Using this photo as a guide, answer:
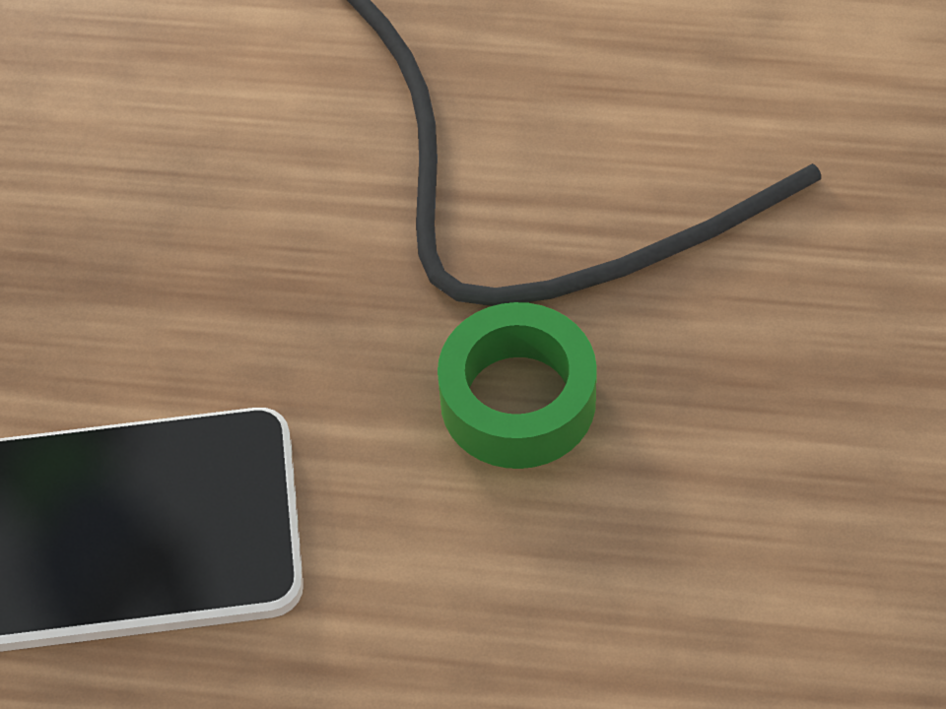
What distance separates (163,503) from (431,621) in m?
0.089

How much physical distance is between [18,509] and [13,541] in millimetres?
11

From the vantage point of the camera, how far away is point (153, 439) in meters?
0.657

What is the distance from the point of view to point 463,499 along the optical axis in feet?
2.135

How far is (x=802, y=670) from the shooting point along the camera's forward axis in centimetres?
61.7

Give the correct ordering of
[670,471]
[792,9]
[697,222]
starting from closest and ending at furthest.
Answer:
1. [670,471]
2. [697,222]
3. [792,9]

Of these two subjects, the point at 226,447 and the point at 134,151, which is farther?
the point at 134,151

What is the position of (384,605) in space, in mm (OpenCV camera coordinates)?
(-26, 74, 633)

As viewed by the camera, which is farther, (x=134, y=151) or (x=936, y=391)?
(x=134, y=151)

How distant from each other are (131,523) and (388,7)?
221 mm

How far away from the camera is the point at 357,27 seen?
0.752 meters

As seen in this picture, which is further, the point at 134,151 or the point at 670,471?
the point at 134,151

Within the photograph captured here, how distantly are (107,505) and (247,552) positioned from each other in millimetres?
47

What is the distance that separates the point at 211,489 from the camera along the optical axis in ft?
2.121

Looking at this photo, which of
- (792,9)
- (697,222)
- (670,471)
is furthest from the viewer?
(792,9)

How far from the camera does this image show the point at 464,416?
644mm

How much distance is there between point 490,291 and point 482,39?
0.110 metres

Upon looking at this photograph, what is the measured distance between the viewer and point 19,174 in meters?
0.723

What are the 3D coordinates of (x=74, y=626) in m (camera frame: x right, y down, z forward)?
(-0.117, 0.080, 0.624)

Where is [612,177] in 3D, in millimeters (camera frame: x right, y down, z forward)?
(47, -59, 713)

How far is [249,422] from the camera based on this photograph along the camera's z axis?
0.659 m

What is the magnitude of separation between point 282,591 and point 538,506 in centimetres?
8.2

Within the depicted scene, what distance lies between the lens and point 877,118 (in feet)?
2.369
